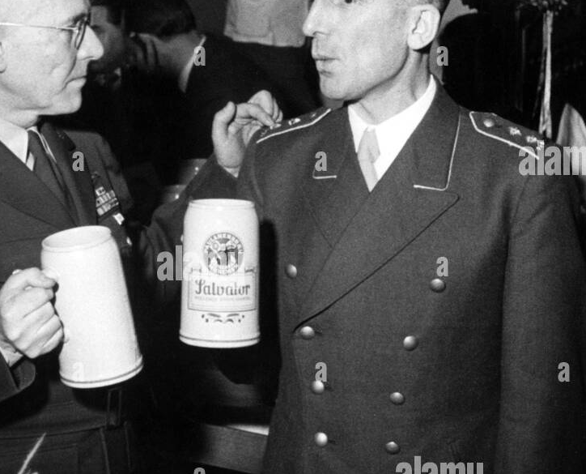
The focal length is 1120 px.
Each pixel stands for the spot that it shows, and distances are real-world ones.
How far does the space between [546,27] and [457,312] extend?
2.20 meters

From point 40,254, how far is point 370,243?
563mm

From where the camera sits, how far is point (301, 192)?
80.8 inches

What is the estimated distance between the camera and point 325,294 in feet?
6.36

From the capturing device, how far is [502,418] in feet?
6.22

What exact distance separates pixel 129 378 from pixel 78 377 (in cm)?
7

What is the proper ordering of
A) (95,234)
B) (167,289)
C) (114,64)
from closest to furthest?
(95,234) < (167,289) < (114,64)

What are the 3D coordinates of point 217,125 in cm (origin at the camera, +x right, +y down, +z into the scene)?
(-15, -22, 218)

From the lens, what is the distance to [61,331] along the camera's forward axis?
5.09 feet

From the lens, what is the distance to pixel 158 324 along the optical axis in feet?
7.65

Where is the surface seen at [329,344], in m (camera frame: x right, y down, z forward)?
(0.06, 0.19, 1.94)

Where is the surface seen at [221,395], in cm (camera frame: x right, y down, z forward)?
(-16, 36, 255)

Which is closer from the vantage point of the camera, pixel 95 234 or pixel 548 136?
pixel 95 234

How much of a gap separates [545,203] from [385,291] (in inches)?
11.7

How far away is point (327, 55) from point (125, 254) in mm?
512

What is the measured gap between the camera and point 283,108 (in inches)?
149

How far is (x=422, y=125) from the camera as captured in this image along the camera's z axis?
199 centimetres

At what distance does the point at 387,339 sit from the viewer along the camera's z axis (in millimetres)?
1916

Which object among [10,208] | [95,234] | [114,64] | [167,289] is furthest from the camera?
[114,64]

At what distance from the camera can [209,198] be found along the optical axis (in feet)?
6.02

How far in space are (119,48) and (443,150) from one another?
1893 millimetres
